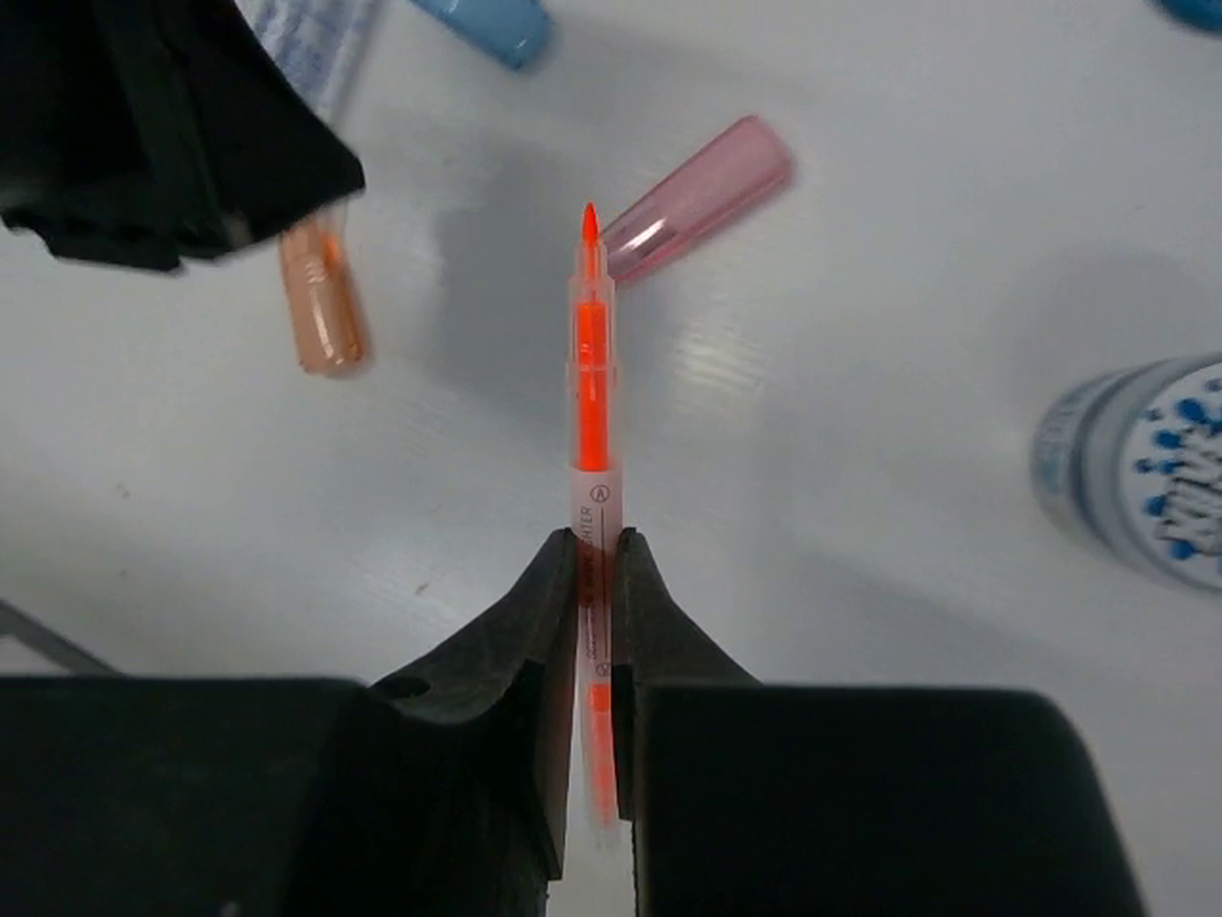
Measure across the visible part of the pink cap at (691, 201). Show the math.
Physical span ~ 2.8 cm
Endpoints: (670, 174), (717, 234)
Apparent span = sqrt((717 - 670)**2 + (234 - 174)**2) = 76 px
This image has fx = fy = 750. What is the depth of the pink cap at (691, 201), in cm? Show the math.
Distance from the camera = focal length * physical span / apparent span = 750 * 2.8 / 76 = 27.6 cm
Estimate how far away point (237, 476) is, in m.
0.34
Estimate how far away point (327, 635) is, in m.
0.33
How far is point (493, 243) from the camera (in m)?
0.30
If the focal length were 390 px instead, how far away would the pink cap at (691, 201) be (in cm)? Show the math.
Distance from the camera = focal length * physical span / apparent span = 390 * 2.8 / 76 = 14.4 cm
